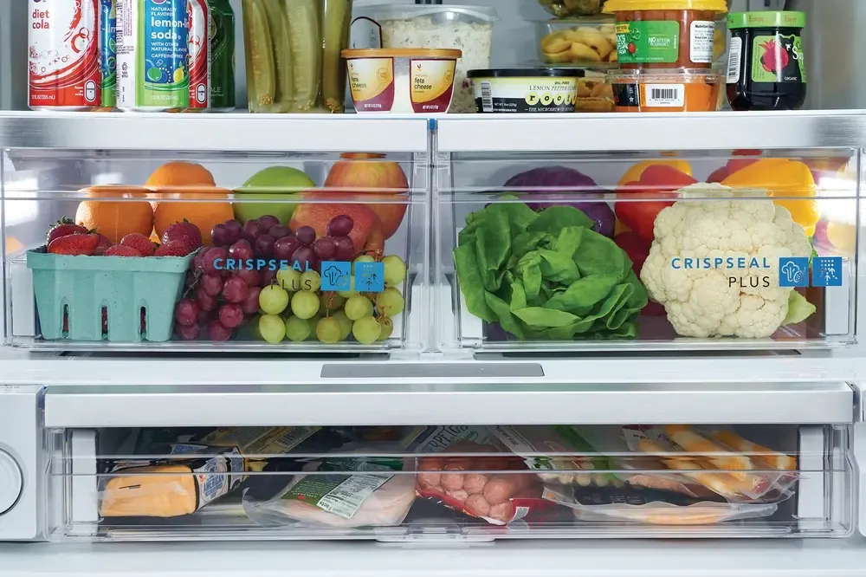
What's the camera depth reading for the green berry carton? Looks like 1.30 m.
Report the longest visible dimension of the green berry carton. Roughly 0.13 m.
